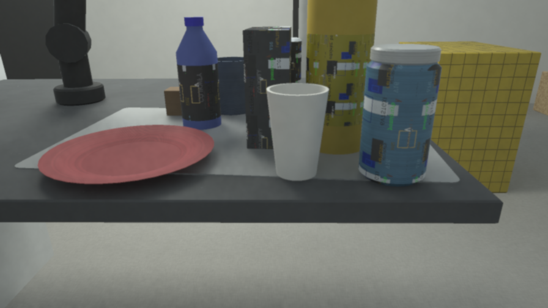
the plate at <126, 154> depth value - 49.9 centimetres
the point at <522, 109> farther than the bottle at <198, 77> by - 103.1 centimetres
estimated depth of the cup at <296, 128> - 39.6 centimetres
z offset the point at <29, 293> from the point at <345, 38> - 71.3 centimetres
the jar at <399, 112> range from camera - 37.5 centimetres
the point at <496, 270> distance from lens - 124.3 centimetres
